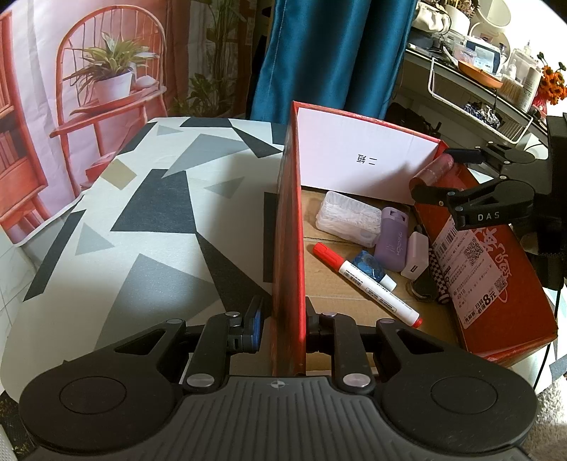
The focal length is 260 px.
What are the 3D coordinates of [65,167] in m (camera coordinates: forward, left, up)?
(0.623, 0.690, 0.232)

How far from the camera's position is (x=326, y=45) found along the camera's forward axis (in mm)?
419

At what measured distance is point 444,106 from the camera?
983 mm

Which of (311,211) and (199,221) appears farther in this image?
(311,211)

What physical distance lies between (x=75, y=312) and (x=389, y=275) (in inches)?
13.59

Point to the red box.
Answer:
(287,226)

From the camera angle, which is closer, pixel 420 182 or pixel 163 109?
pixel 420 182

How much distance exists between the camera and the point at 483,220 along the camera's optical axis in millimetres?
174

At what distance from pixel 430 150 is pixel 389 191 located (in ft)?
0.293

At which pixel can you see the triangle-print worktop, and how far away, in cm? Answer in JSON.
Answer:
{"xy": [142, 226], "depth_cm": 28.8}

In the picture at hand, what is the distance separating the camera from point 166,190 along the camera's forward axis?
13.29 inches

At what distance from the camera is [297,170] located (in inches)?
7.06

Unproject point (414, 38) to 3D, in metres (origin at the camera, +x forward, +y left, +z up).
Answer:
(0.589, -0.431, 0.646)

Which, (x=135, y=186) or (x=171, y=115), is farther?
(x=171, y=115)

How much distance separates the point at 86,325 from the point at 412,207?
45.6cm

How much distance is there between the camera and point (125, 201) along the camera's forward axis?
314 mm

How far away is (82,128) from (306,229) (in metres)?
0.798

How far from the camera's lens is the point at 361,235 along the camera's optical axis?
308 millimetres

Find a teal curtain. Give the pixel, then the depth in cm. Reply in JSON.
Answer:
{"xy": [332, 53], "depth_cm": 42.8}

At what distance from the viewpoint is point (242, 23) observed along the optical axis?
90.0cm
